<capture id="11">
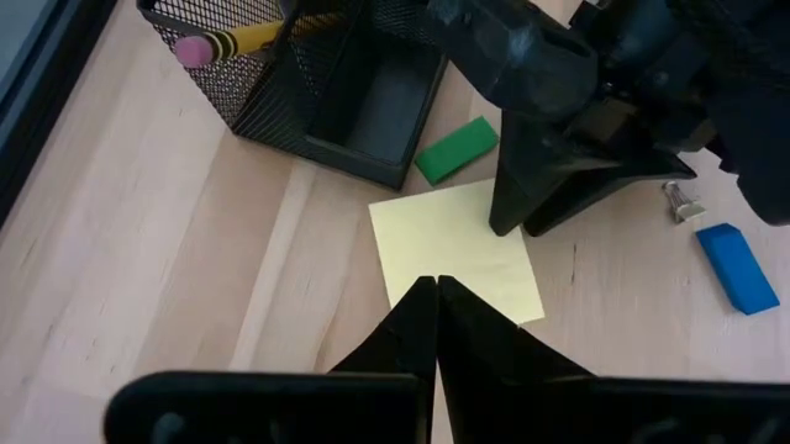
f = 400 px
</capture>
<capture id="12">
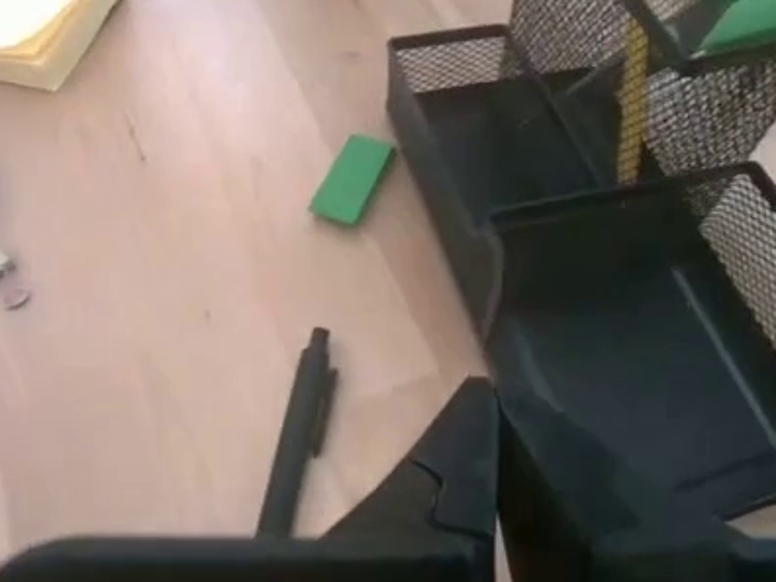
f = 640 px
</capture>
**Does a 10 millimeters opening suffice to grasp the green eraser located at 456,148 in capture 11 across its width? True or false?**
false

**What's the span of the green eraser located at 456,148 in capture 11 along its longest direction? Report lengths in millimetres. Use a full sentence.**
Judging from the image, the green eraser located at 456,148 in capture 11 is about 51 millimeters long.

